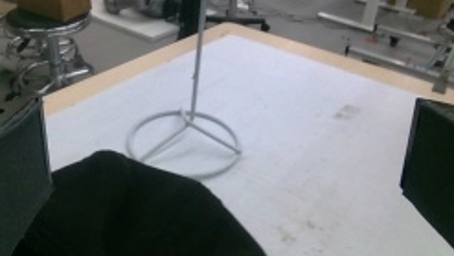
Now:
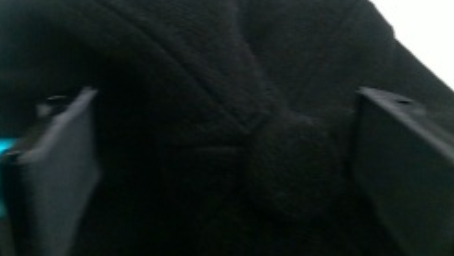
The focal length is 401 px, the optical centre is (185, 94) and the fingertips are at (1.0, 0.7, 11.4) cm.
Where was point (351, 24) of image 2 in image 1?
[186, 209]
